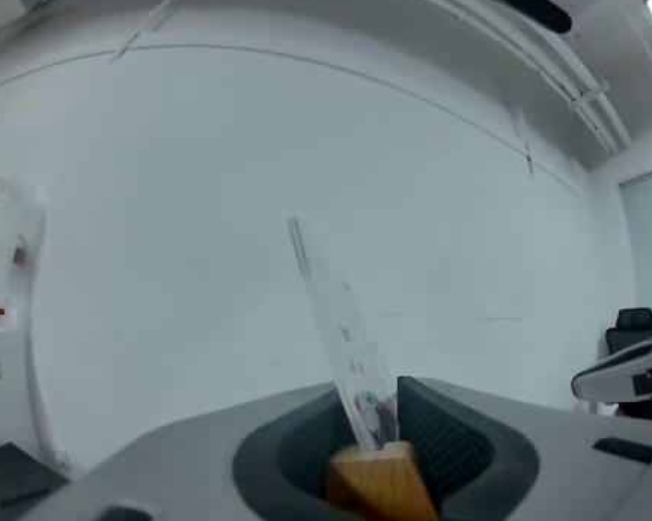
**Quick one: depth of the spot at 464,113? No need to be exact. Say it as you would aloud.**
One hundred three centimetres.

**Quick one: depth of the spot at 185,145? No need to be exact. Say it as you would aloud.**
Seventy-five centimetres.

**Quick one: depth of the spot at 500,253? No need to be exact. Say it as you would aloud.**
Eighty-nine centimetres.

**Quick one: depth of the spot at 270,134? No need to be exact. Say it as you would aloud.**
Eighty centimetres.

